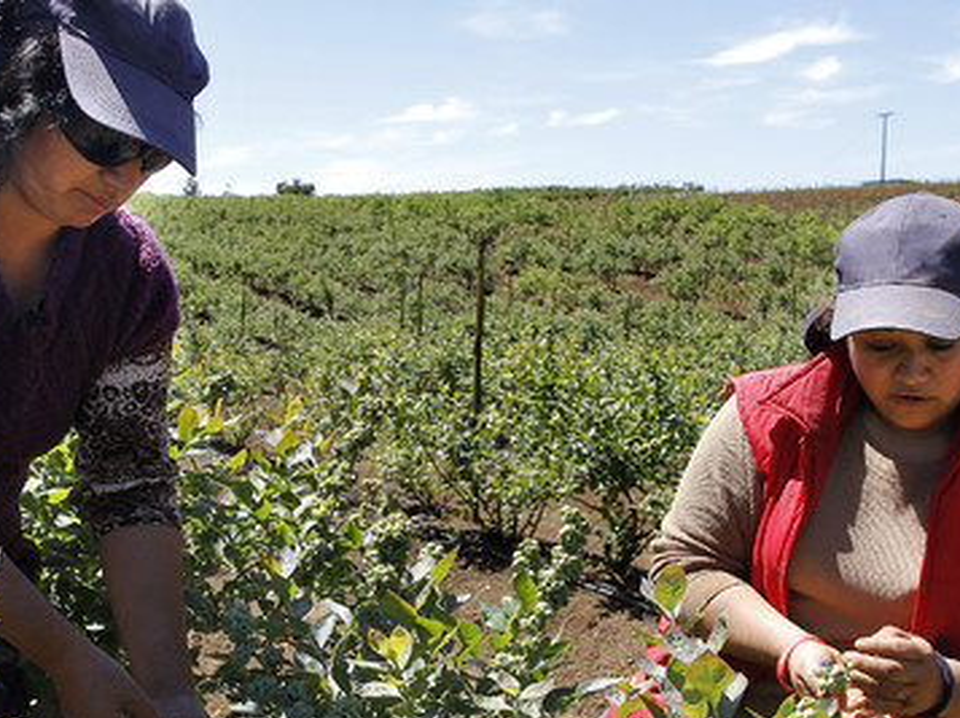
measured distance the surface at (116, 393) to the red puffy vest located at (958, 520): 1.00 meters
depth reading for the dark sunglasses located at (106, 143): 1.30 meters
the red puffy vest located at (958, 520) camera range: 1.60 meters
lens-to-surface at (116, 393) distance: 1.54 meters
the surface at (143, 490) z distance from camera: 1.54 meters
